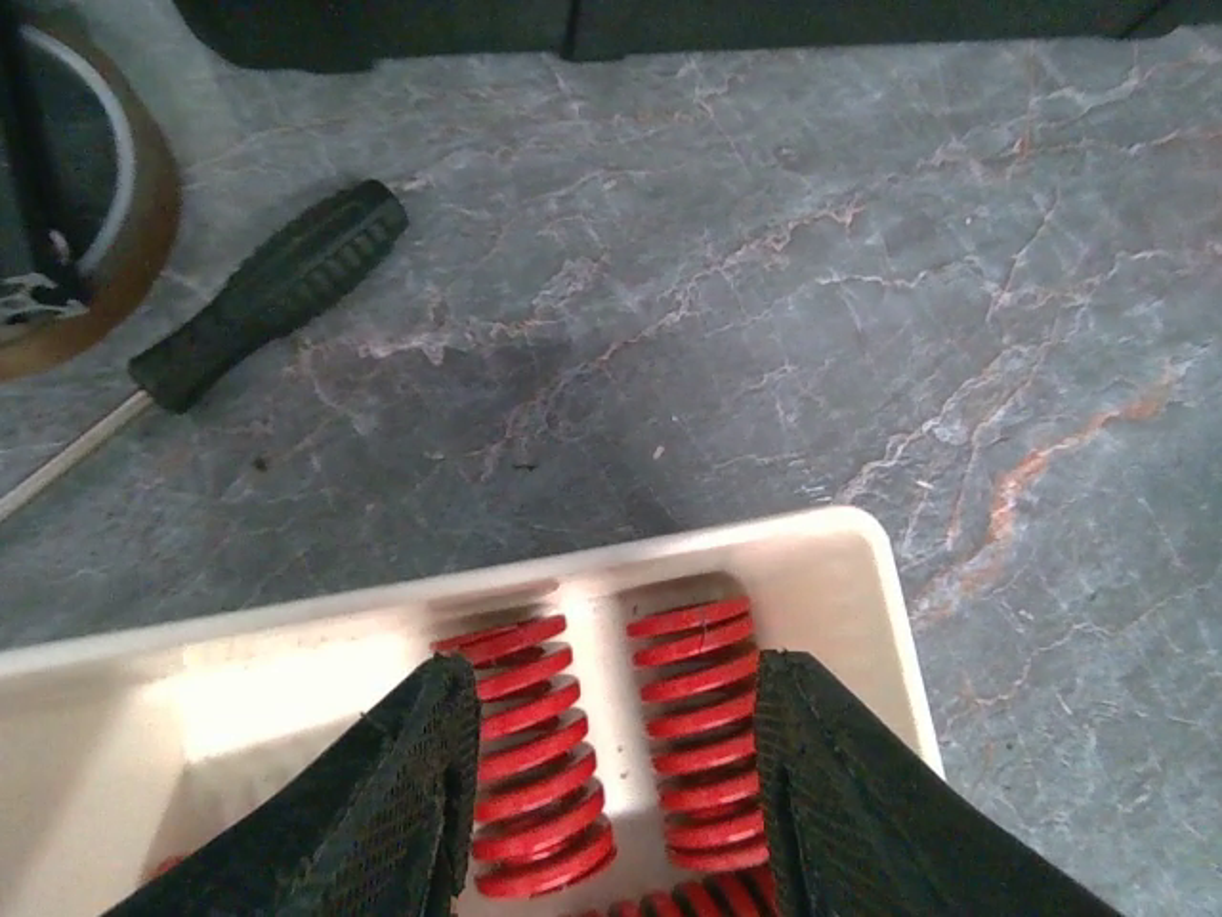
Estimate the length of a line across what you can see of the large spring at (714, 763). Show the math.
Actual span: about 5.1 cm
Edge pixels: (687, 608), (733, 870)
Span in pixels = sqrt((733 - 687)^2 + (870 - 608)^2) = 266 px
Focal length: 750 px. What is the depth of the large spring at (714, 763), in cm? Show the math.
Distance from the camera = focal length * actual span / span in pixels = 750 * 5.1 / 266 = 14.4 cm
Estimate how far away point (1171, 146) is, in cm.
24.1
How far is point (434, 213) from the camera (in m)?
0.198
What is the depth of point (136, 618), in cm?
16.7
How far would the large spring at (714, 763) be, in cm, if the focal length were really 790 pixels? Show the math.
Distance from the camera = focal length * actual span / span in pixels = 790 * 5.1 / 266 = 15.1 cm
